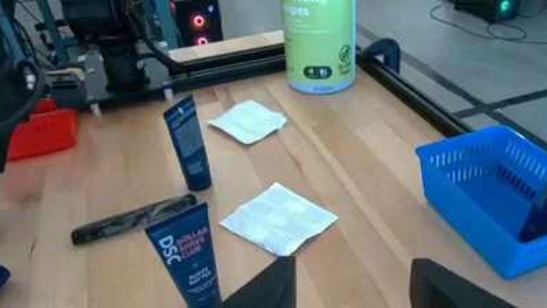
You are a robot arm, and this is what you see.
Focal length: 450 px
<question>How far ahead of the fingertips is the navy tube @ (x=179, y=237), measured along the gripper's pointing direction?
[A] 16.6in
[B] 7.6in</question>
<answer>[B] 7.6in</answer>
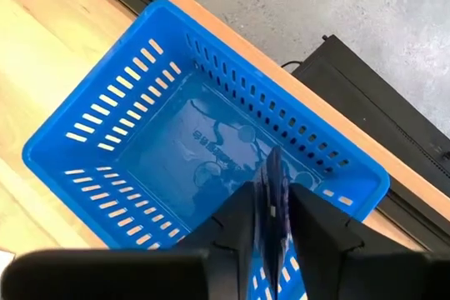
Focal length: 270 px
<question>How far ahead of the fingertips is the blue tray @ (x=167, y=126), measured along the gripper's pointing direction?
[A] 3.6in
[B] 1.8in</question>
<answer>[A] 3.6in</answer>
